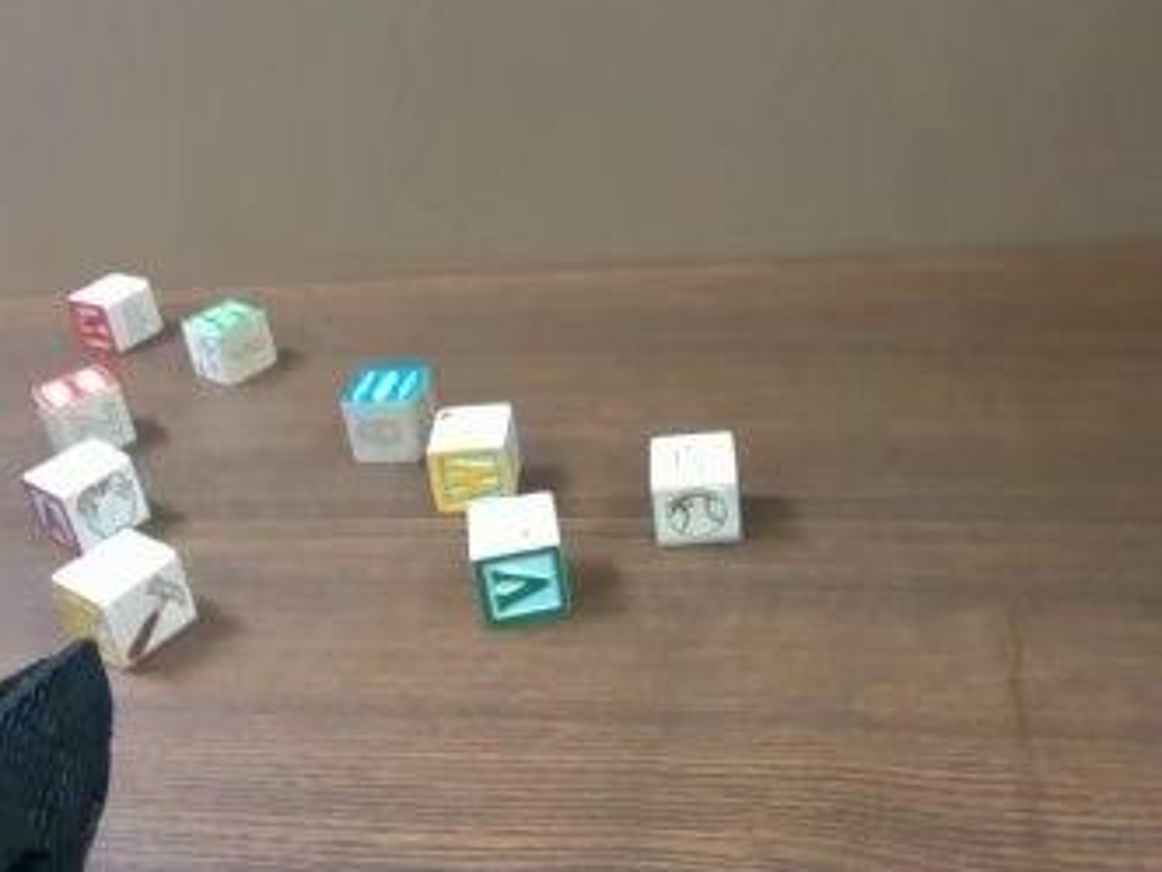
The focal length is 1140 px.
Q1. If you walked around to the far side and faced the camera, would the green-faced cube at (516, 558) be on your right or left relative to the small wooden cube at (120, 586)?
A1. Left

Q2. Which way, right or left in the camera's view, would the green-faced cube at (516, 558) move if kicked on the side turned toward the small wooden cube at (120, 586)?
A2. Right

